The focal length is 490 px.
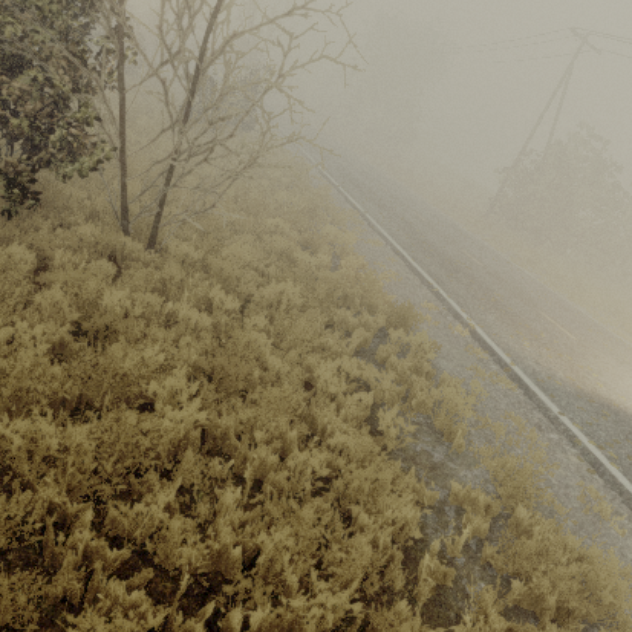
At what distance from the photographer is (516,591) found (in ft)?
14.5

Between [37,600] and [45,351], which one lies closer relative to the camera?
[37,600]

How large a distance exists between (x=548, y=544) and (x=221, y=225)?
8.08 metres

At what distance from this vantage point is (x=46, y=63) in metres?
6.93

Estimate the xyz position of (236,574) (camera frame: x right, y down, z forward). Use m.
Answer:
(-0.63, 2.08, 4.21)

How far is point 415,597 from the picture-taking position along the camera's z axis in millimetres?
4678

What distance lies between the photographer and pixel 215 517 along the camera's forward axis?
472 centimetres

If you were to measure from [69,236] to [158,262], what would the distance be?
1.39 m

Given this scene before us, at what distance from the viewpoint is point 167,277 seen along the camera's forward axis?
763 cm

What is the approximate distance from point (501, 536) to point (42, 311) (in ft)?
19.2

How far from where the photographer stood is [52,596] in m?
3.63

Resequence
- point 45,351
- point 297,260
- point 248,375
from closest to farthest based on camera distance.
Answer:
point 45,351
point 248,375
point 297,260

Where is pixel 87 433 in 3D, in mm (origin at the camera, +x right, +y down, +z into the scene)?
(-1972, 1003, 4481)

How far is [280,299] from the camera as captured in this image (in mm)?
8672

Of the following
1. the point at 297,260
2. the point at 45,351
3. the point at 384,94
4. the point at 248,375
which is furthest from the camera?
the point at 384,94

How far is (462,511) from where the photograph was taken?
18.7 ft

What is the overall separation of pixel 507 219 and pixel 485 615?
97.0 feet

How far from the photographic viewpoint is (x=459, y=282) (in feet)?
46.0

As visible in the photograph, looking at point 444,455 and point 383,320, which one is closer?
point 444,455

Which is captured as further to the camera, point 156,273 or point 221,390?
point 156,273

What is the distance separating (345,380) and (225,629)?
3809 mm

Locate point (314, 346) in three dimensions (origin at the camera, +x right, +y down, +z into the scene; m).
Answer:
(0.00, 0.47, 8.07)

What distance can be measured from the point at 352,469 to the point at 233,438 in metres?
1.32
